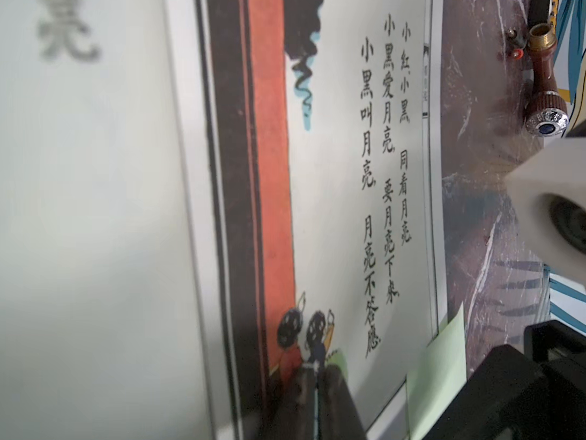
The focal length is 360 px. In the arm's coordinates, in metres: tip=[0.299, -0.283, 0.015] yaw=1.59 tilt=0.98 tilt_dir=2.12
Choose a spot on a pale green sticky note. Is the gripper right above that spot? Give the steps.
Pale green sticky note: at (434, 379)
Going straight down, the gripper lands at: (313, 379)
Offset right in the picture ≈ 0.109 m
Offset up in the picture ≈ -0.052 m
Picture right, in the arm's axes = (cos(yaw), sin(yaw)) = (cos(1.59), sin(1.59)) = (-0.019, 1.000)
Picture up, in the arm's axes = (-sin(yaw), cos(yaw)) = (-1.000, -0.019)
Move = offset right × picture right + offset up × picture up = 0.109 × (-0.019, 1.000) + (-0.052) × (-1.000, -0.019) = (0.050, 0.110) m
Goal = tip + move = (0.299, -0.283) + (0.050, 0.110) = (0.349, -0.173) m
Distance to move = √(0.050² + 0.110²) = 0.121 m
Lined up (within 0.02 m)? 0.121 ≥ 0.02, so no
